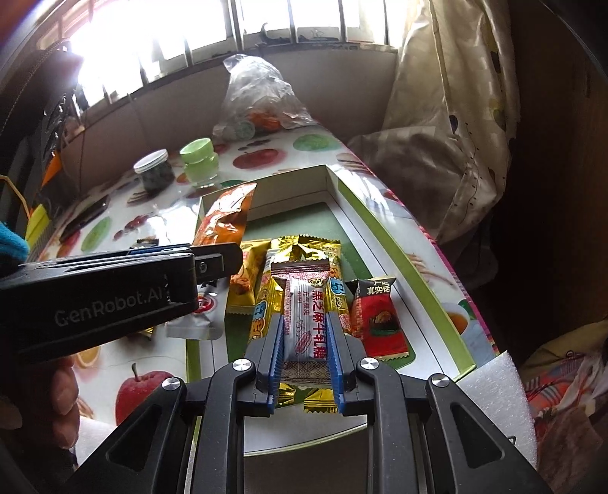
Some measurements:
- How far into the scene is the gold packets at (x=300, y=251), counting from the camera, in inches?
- Around 7.0 in.
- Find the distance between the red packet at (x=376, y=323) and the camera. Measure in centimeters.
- Around 13.7 cm.
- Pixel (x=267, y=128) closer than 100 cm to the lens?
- Yes.
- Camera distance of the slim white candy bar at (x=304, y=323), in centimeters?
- Around 11.0 cm.
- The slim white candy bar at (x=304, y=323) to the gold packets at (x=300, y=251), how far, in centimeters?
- Around 7.8 cm.
